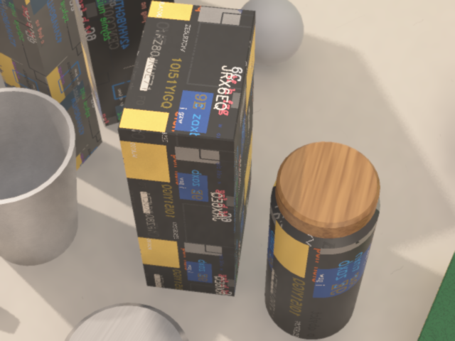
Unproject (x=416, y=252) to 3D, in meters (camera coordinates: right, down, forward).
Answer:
(0.134, 0.058, 0.613)

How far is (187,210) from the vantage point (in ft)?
1.665

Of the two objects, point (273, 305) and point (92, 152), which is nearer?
point (273, 305)

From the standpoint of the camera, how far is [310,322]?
548 mm

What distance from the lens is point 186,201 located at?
1.638 ft

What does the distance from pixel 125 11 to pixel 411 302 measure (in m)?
0.278

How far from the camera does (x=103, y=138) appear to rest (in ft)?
2.203

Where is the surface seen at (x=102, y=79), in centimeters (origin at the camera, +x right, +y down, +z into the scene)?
(-9.2, -6.6, 63.3)

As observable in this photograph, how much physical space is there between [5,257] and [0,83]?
0.549 ft

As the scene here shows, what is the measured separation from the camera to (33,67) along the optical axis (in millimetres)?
559

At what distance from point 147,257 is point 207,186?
0.102 metres

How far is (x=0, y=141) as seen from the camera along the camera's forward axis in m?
0.596

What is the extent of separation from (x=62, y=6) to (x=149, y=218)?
143mm

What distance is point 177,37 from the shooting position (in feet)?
1.590

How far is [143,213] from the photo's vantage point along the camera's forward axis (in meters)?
0.517

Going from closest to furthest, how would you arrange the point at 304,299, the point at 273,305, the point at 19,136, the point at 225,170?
the point at 225,170 < the point at 304,299 < the point at 273,305 < the point at 19,136

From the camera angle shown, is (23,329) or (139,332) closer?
(139,332)
